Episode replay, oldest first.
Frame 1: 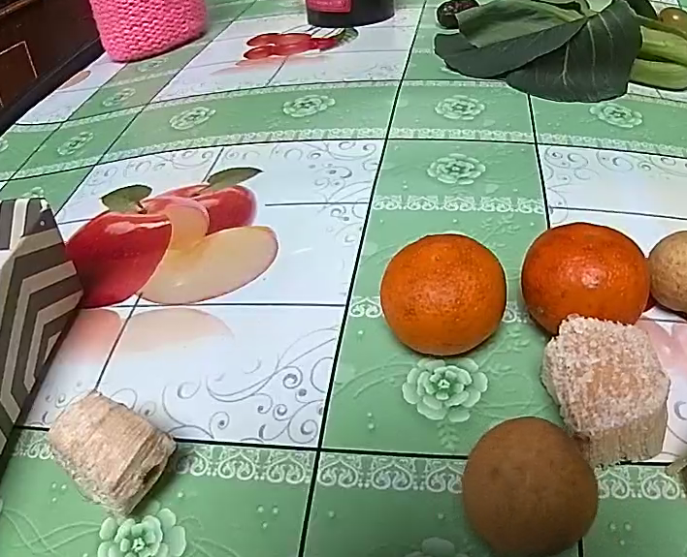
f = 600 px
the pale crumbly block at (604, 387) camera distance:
0.114 m
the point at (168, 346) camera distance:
0.164 m
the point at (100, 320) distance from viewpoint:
0.177 m
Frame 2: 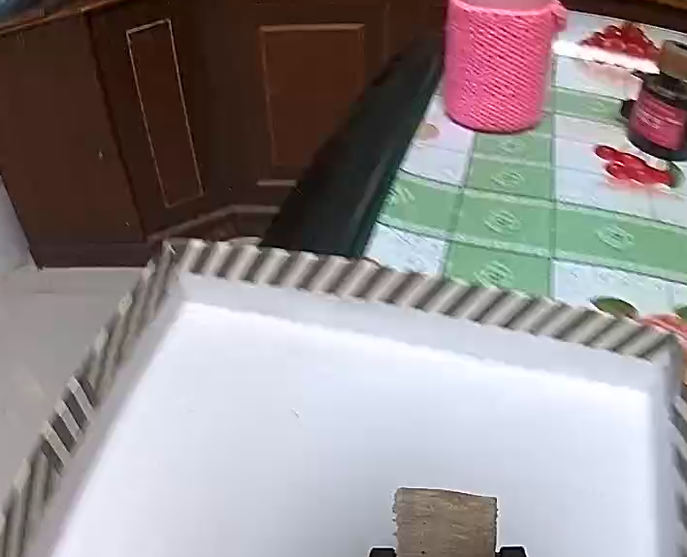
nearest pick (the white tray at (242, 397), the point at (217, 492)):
The point at (217, 492)
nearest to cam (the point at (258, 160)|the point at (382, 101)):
The point at (382, 101)
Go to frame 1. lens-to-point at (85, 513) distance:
0.126 m
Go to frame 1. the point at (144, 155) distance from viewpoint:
0.256 m
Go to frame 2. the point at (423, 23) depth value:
1.163 m
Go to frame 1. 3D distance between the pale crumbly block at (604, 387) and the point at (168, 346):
0.115 m
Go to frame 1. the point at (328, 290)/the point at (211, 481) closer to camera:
The point at (211, 481)
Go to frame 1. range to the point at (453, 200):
0.197 m
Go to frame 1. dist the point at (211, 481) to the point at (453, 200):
0.119 m
